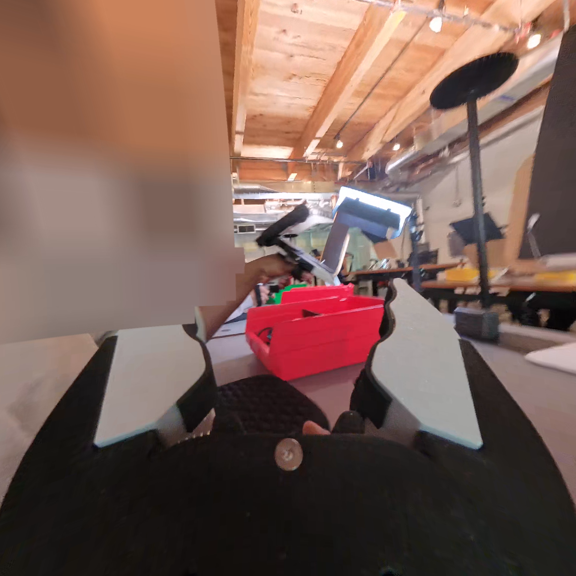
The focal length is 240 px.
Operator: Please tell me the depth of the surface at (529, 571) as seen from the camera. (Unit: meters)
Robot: The camera is 0.039 m from the surface at (529, 571).
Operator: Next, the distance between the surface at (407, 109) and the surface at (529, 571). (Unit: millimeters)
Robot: Estimated: 4756 mm.
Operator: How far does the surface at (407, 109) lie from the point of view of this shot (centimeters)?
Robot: Close to 356.9 cm.
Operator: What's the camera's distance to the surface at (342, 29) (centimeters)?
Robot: The surface at (342, 29) sits about 255.5 cm away.
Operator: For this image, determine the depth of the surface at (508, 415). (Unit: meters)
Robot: Close to 0.062 m.
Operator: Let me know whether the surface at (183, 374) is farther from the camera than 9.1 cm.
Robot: no
